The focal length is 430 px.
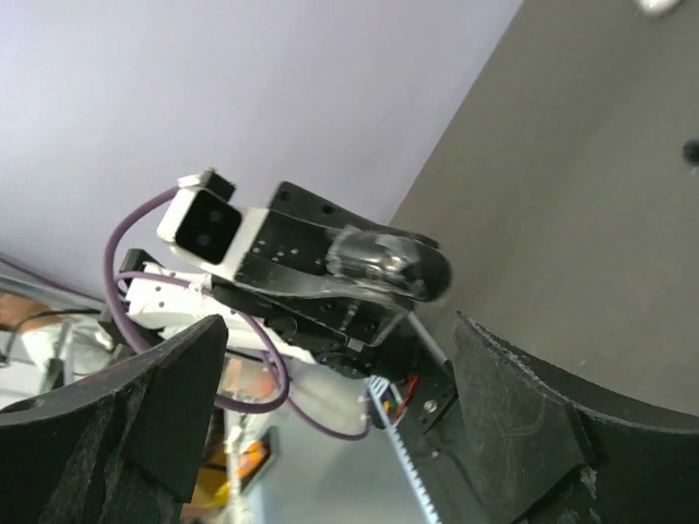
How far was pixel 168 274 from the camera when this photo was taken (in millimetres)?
474

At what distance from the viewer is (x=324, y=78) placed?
66.4cm

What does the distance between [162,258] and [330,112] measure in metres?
0.377

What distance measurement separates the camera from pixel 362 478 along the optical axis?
0.563 m

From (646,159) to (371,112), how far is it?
1.394ft

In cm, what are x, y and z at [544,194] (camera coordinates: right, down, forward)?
(22.0, -8.0, 48.1)

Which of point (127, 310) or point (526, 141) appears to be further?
point (526, 141)

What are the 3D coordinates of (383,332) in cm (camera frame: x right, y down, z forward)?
(2.1, 4.1, 26.4)

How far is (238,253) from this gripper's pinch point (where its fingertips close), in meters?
0.152

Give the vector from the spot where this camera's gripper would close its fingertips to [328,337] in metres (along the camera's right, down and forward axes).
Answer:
(-0.016, 0.048, 0.257)

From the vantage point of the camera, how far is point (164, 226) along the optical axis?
0.271 m

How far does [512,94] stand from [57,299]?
784mm

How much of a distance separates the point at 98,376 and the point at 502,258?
0.473 meters

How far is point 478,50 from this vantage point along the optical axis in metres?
0.701

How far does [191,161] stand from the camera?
0.673 metres

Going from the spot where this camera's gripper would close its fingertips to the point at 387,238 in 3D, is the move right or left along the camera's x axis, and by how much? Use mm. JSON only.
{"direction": "right", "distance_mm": 21}

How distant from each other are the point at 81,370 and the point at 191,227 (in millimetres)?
561

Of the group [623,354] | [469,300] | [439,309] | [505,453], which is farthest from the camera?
[439,309]

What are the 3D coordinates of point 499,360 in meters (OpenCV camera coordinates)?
(0.036, 0.023, 0.103)

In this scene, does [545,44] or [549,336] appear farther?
[545,44]

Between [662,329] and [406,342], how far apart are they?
0.918ft

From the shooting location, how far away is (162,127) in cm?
63.9

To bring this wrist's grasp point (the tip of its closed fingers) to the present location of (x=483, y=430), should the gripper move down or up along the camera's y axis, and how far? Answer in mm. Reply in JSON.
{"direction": "down", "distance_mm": 24}

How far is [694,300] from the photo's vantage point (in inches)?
12.56

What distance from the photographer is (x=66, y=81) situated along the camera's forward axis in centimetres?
58.0

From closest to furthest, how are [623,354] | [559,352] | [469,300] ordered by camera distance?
[623,354]
[559,352]
[469,300]

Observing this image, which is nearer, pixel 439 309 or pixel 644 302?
pixel 644 302
